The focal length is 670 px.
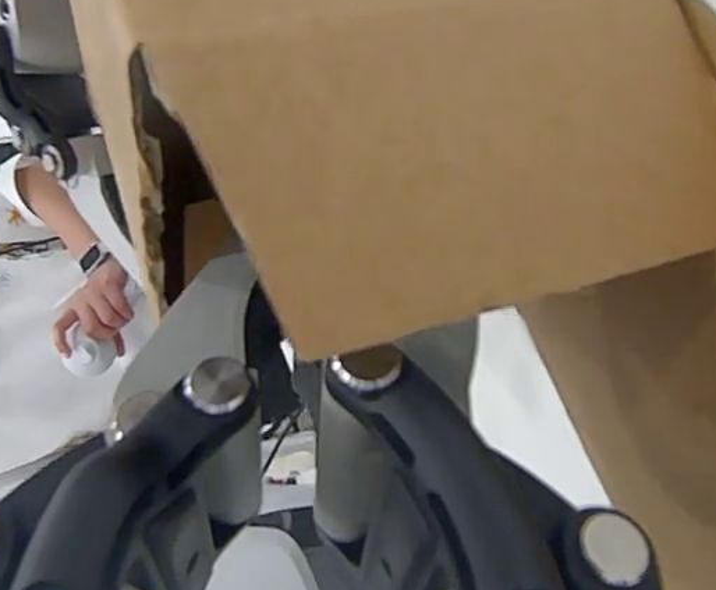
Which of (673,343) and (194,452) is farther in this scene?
(673,343)

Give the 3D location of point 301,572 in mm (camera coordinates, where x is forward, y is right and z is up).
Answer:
(519, -43, -201)

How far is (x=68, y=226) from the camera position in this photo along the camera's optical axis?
85.9 centimetres

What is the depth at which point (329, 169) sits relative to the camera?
0.072 metres

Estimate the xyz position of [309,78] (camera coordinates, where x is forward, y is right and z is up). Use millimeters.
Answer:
(73, -6, 25)

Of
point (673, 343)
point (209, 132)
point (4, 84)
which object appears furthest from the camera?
point (4, 84)

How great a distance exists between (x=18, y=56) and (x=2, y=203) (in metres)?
0.841

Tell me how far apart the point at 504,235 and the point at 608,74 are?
0.028m

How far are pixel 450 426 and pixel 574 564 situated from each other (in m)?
0.019

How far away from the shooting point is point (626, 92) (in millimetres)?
84

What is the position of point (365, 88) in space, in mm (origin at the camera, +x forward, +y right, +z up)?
(75, 1, 25)

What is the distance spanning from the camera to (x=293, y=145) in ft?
0.235

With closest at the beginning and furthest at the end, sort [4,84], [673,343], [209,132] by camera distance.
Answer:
[209,132] < [673,343] < [4,84]

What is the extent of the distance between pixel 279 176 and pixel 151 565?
0.146ft

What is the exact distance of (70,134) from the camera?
0.158 m

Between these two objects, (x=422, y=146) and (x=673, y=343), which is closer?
(x=422, y=146)

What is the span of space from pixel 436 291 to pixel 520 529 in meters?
0.026

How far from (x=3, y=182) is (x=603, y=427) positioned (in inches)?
36.97

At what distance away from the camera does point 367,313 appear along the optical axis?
7.1 cm

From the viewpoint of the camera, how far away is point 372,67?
0.248 feet

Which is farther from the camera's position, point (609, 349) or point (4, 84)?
point (4, 84)

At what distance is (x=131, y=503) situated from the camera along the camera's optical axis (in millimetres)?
73

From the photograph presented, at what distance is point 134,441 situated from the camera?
0.078m
